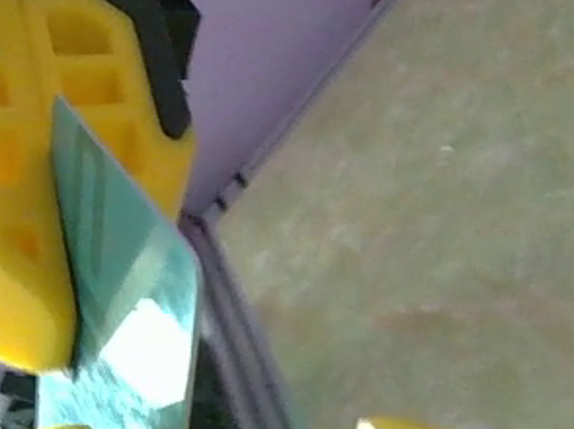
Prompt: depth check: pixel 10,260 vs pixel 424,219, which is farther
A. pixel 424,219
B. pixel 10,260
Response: A

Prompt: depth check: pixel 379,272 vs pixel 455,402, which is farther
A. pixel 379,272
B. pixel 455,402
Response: A

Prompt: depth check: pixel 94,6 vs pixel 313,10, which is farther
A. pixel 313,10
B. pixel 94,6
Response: A

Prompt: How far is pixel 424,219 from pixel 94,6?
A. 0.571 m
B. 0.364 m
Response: B

